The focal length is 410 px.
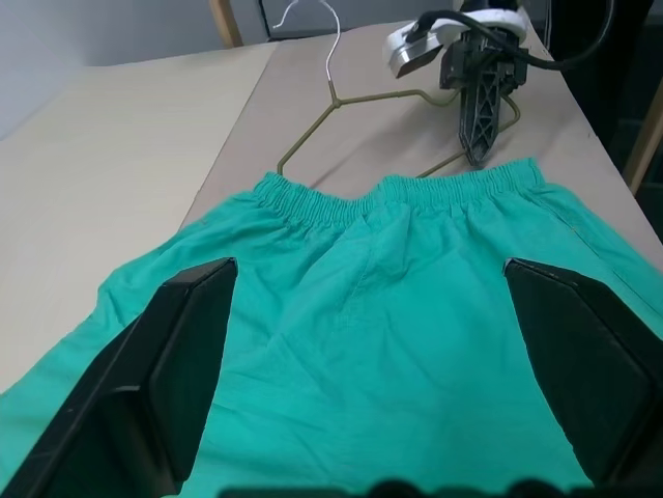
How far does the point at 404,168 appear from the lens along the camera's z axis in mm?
372

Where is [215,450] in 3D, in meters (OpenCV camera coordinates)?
(-0.059, 0.105, 0.212)

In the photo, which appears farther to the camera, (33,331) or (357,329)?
(33,331)

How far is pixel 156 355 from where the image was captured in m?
0.064

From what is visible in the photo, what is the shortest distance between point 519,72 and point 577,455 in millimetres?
331

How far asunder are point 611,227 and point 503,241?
0.238 ft

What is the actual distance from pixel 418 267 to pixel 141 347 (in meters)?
0.228

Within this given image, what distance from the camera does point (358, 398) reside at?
8.77 inches

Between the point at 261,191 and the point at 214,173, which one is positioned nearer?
the point at 261,191

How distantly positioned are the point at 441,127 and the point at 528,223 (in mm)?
170

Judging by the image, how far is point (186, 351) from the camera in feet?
0.236

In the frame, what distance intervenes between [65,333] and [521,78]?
415 mm

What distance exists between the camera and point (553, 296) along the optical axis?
0.082 m

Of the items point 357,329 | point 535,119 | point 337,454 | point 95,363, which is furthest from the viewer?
point 535,119

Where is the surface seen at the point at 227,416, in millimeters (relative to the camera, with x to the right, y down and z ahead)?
(-56, 93, 226)

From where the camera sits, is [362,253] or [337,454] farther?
[362,253]

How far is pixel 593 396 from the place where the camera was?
0.071 metres

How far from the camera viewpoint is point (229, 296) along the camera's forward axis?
0.100m

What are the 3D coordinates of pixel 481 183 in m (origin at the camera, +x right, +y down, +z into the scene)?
(0.117, -0.052, 0.311)

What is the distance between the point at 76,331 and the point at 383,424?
230 millimetres

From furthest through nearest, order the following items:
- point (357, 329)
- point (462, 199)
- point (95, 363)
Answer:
1. point (462, 199)
2. point (357, 329)
3. point (95, 363)

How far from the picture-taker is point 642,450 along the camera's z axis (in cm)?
6.1

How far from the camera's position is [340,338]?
0.246 m
